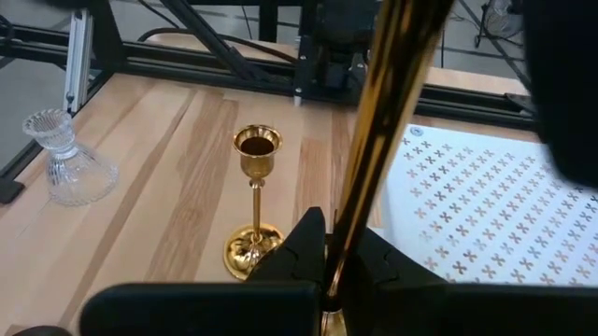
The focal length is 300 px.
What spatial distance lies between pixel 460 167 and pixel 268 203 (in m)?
0.215

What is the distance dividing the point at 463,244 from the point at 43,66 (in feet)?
2.126

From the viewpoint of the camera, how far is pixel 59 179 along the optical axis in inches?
12.99

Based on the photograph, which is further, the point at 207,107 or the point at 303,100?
the point at 303,100

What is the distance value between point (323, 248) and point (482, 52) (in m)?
3.365

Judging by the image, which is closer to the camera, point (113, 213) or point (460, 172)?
point (460, 172)

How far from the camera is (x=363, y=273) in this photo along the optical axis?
0.064 meters

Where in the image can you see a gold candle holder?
(254, 202)

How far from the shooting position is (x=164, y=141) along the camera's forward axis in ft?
1.350

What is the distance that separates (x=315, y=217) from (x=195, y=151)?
1.131ft

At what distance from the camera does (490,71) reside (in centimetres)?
252.9

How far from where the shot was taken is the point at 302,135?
1.478 ft

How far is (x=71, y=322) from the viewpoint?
257 mm

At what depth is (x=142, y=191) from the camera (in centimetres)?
35.3

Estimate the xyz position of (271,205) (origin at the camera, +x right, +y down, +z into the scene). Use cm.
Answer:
(-3.3, 4.2, 36.2)

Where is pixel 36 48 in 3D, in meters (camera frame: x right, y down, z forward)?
(-0.433, -0.202, 0.500)

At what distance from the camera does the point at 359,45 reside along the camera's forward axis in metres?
0.440

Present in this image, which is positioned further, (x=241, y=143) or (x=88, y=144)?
(x=88, y=144)
